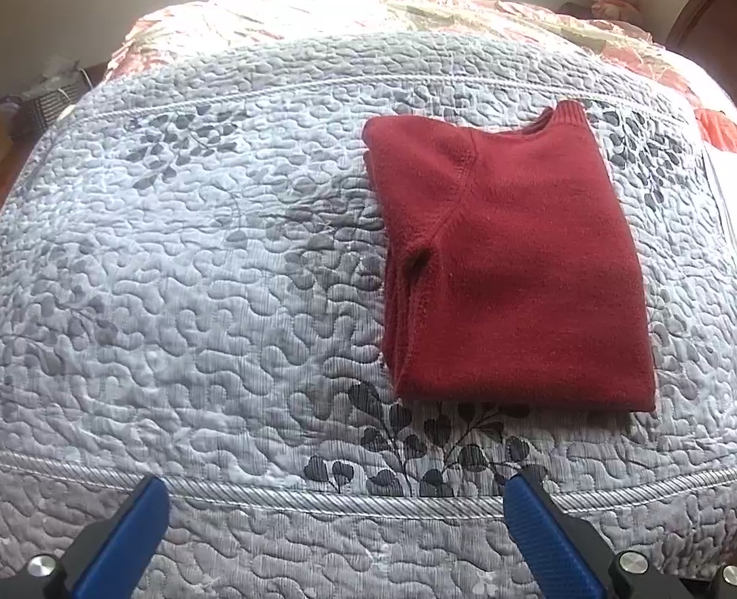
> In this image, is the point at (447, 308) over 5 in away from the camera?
Yes
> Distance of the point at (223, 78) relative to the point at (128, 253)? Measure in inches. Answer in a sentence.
They're about 12.3 in apart.
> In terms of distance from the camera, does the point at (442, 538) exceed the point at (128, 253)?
No
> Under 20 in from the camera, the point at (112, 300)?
Yes
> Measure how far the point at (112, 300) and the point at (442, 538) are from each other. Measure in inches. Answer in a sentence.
I get 13.8 in.
